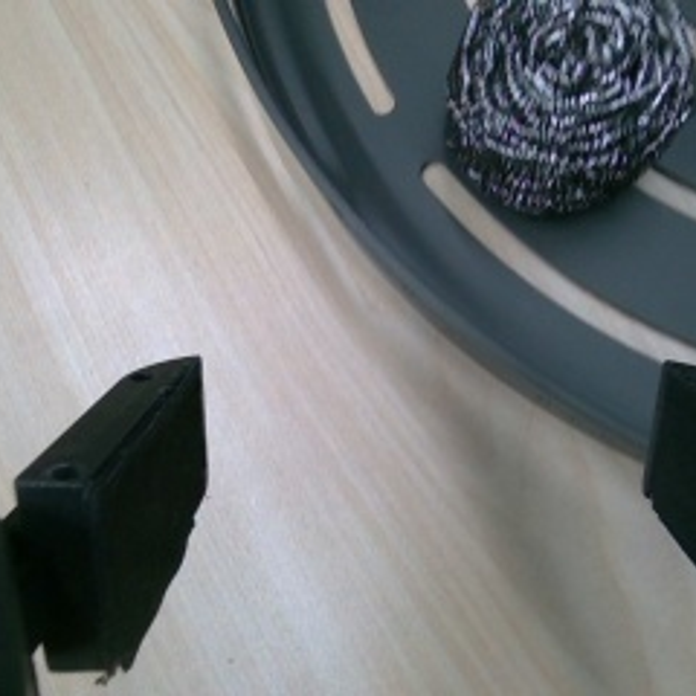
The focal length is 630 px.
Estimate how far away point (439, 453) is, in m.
0.177
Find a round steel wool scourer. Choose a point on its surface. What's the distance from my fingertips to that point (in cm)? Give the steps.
Where the fingertips would meet: pixel (414, 384), depth ~ 11.2 cm
Round steel wool scourer: pixel (566, 79), depth ~ 14.4 cm
Forward = object depth - fingertip depth = 14.4 - 11.2 = 3.2 cm
Right of the fingertips ~ 3.8 cm
Down from the fingertips ~ -6.8 cm
Straight-line distance = sqrt(forward**2 + right**2 + down**2) = sqrt(3.2**2 + 3.8**2 + (-6.8)**2) = 8.4 cm
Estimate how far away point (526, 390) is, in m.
0.175
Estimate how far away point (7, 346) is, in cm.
20.1
